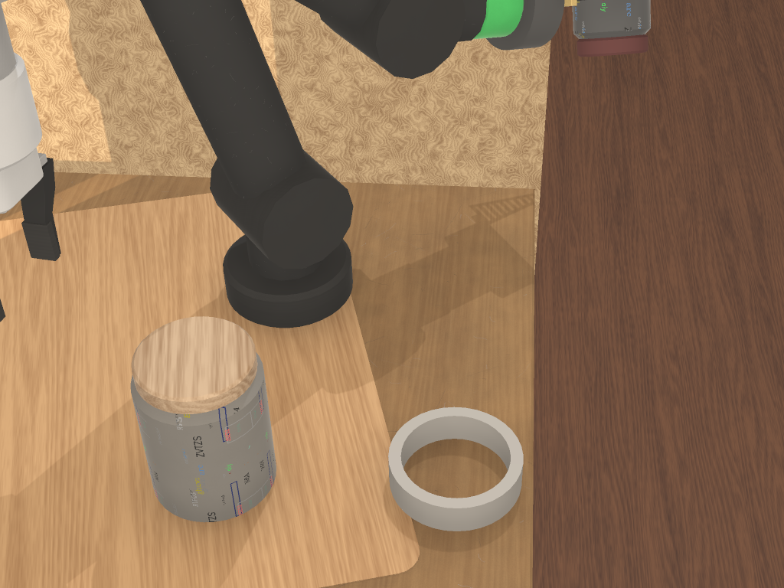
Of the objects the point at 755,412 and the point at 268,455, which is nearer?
the point at 268,455

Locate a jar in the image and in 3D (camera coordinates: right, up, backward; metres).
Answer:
(611, 27), at (0.185, 0.225, -0.998)

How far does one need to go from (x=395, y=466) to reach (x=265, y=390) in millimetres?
107

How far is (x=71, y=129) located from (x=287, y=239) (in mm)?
462

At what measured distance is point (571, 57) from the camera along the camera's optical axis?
2.658 meters

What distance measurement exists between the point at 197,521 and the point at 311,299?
21.6cm

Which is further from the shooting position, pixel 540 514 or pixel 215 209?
pixel 540 514

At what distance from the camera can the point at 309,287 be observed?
0.946 meters

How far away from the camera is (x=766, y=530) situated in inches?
64.51

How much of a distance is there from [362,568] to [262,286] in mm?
265

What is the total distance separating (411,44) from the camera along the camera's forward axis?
2.902ft

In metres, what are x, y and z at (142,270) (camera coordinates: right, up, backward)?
(-0.216, 0.020, -1.024)

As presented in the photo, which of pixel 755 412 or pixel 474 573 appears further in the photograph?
pixel 755 412

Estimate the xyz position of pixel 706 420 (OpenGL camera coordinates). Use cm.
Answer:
(47.7, -19.2, -180.0)

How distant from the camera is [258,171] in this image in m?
0.876

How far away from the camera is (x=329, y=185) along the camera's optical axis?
0.901 m

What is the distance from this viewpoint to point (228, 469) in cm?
77.6

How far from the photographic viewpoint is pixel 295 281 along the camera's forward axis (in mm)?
953
